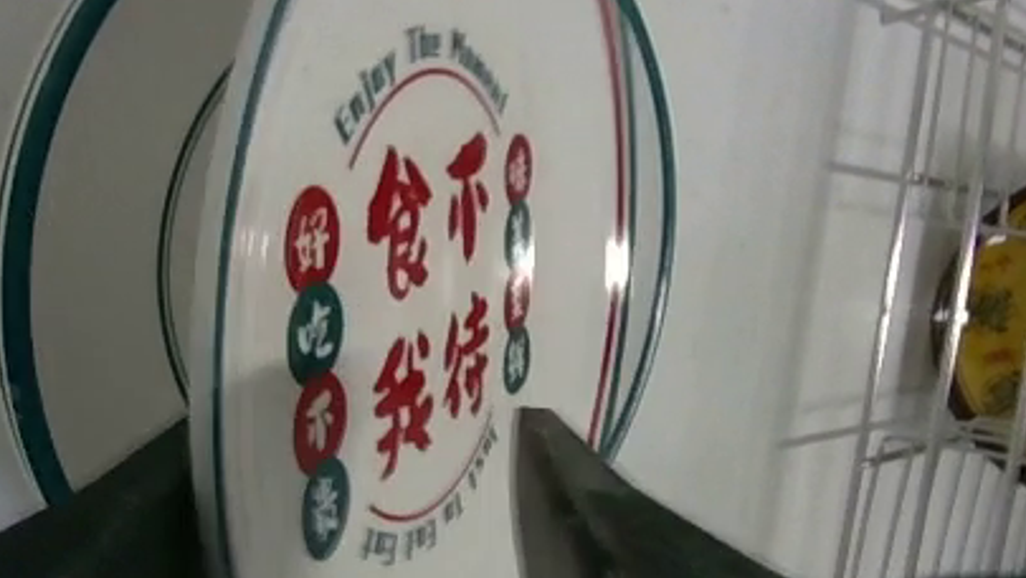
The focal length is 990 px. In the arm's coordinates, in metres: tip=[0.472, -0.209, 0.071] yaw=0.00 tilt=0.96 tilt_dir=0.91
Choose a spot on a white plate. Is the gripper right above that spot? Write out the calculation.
White plate: pixel (411, 275)
Where the gripper would land: (365, 429)
Gap right in the image ≈ 0.012 m
Gap up in the image ≈ 0.022 m
Image right, in the arm's axes = (cos(yaw), sin(yaw)) = (cos(0.00), sin(0.00)) = (1.000, 0.000)
Image up, in the arm's axes = (-sin(yaw), cos(yaw)) = (0.000, 1.000)
Move = gap right * image right + gap up * image up = 0.012 * (1.000, 0.000) + 0.022 * (0.000, 1.000) = (0.012, 0.022) m
Target = tip + move = (0.472, -0.209) + (0.012, 0.022) = (0.484, -0.187) m
Length of the move = sqrt(0.012^2 + 0.022^2) = 0.025 m
Lined up (within 0.02 m)? 0.025 >= 0.02, so no
